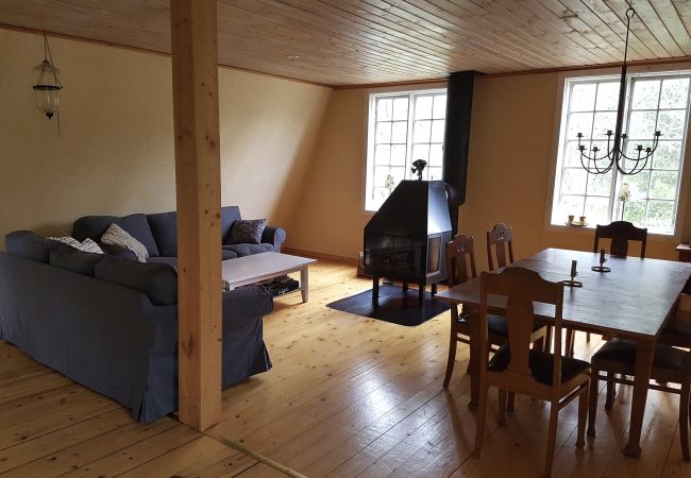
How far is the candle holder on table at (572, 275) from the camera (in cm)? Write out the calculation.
Edges: (573, 259), (573, 287)
Physical span ≈ 16.7 cm
Apparent span = 287 − 259 = 28 px
Focal length ≈ 520 px
Depth = focal length × physical span ÷ apparent span = 520 × 16.7 ÷ 28 = 310.1 cm
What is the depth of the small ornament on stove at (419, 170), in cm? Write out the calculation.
Edges: (424, 159), (417, 180)
Physical span ≈ 23.5 cm
Apparent span = √((424 − 417)² + (180 − 159)²) = 22 px
Depth = focal length × physical span ÷ apparent span = 520 × 23.5 ÷ 22 = 555.5 cm
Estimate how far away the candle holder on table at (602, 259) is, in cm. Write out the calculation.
Edges: (602, 248), (602, 272)
Physical span ≈ 16.8 cm
Apparent span = 272 − 248 = 24 px
Depth = focal length × physical span ÷ apparent span = 520 × 16.8 ÷ 24 = 364.0 cm
